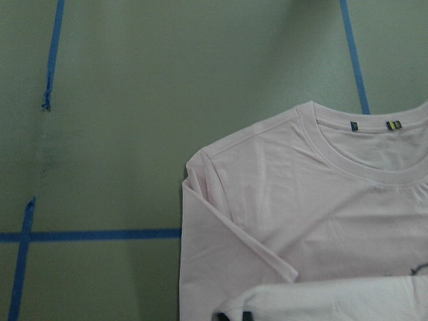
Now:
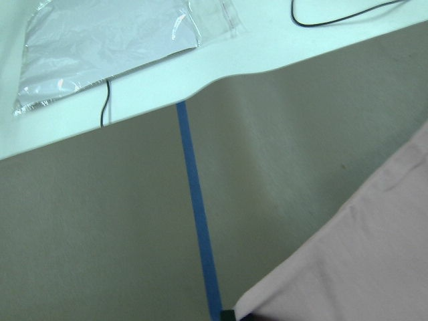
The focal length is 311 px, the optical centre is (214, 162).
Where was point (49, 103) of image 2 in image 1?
out of view
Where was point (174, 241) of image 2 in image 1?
[39, 35]
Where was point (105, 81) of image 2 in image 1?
out of view
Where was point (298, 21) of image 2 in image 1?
out of view
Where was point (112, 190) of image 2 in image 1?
out of view
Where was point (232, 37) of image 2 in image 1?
out of view
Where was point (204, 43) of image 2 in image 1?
out of view
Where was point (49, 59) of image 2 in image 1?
out of view
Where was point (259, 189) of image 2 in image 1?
[99, 20]
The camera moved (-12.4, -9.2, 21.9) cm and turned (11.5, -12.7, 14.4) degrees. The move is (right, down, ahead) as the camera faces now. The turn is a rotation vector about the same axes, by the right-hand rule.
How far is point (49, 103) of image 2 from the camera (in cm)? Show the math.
In image 1: out of view, so can't triangulate
Depth ≈ 53.7 cm
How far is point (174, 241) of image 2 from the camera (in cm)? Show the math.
In image 1: (39, 35)
Lens distortion: small
With the camera's turn undone = (39, 35) rotated by (-11.5, 12.7, -14.4) degrees = (111, 143)
Parallax in y = 143 - 241 = -98 px
Pixels from centre = 143 - 162 = -19 px
Depth = (focal length * move down - pixels from centre * move ahead) / parallax = (311 * (-9.2) - (-19) * 21.9) / (-98) = (-2861.2 - (-416.1)) / (-98) = -2445.1 / (-98) = 24.9 cm
